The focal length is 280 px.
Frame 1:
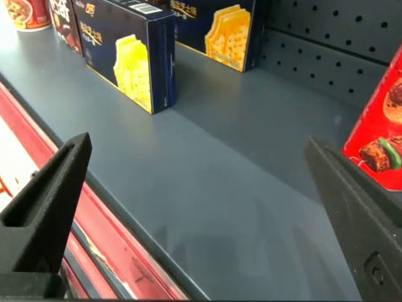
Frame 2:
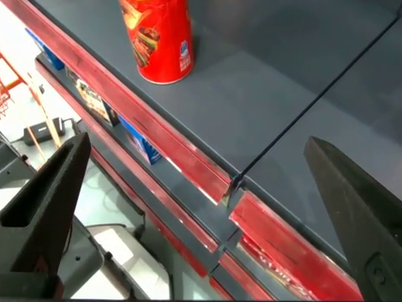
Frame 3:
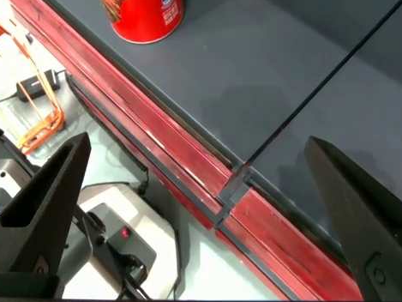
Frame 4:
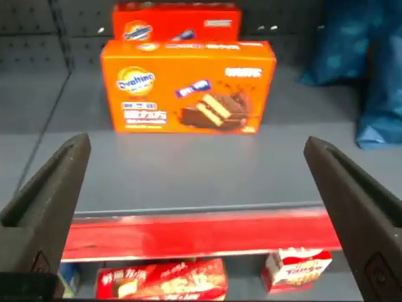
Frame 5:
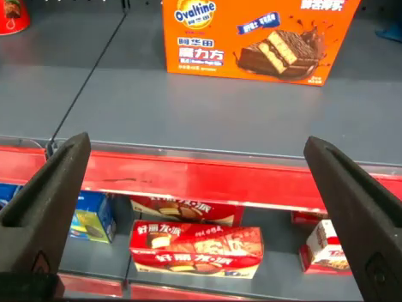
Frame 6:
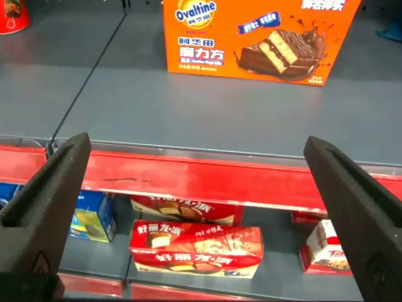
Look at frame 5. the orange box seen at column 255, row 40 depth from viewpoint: 282 mm
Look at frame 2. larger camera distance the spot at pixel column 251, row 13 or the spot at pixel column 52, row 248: the spot at pixel column 251, row 13
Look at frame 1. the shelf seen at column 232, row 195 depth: 268 mm
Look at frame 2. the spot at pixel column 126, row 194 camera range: 1272 mm
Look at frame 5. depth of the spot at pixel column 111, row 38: 379 mm
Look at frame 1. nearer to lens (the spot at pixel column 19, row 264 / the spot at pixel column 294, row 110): the spot at pixel column 19, row 264
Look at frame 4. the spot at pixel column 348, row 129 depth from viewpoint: 364 mm
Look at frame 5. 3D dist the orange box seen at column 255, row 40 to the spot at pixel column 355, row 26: 209 mm
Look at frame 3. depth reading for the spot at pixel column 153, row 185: 1227 mm
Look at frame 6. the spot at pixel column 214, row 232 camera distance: 497 mm
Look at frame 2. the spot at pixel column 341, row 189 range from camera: 99 mm
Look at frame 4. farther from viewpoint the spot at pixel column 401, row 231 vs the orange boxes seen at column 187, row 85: the orange boxes seen at column 187, row 85
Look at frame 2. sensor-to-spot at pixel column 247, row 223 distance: 264 mm
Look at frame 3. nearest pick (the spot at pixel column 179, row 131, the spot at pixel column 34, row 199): the spot at pixel column 34, row 199
